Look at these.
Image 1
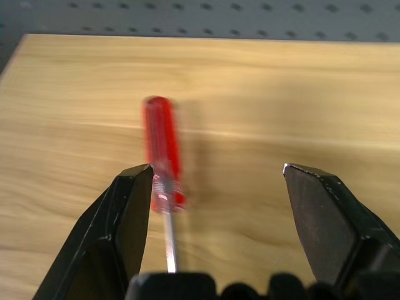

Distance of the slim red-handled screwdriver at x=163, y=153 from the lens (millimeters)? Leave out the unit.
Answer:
171
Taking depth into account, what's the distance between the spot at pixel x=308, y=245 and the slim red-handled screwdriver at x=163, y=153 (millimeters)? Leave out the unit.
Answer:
112
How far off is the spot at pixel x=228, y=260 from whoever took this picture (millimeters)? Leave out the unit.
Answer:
153
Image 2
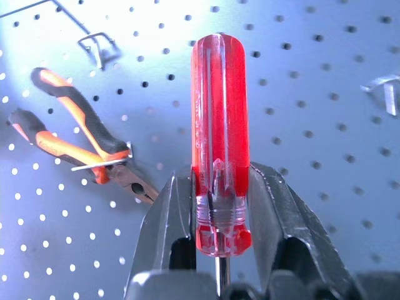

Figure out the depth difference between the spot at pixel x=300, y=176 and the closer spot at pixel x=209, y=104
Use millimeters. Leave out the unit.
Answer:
87
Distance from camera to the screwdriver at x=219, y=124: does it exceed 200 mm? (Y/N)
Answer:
N.
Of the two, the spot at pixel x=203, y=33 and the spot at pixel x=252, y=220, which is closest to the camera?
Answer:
spot at pixel x=252, y=220
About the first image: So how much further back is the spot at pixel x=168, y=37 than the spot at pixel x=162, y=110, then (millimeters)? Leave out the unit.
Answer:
61
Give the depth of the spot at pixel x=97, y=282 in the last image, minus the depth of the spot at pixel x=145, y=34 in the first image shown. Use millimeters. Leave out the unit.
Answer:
-37
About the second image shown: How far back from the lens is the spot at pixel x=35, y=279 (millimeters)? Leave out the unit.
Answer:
217
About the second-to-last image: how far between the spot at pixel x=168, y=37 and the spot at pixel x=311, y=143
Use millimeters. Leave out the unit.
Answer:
172
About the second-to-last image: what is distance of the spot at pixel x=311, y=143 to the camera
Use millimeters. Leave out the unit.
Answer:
181
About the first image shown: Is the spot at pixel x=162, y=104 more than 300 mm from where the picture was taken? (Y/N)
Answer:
N.
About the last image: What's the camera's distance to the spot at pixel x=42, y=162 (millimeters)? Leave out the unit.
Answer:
224
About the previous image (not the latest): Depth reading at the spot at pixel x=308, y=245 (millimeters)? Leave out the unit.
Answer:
82
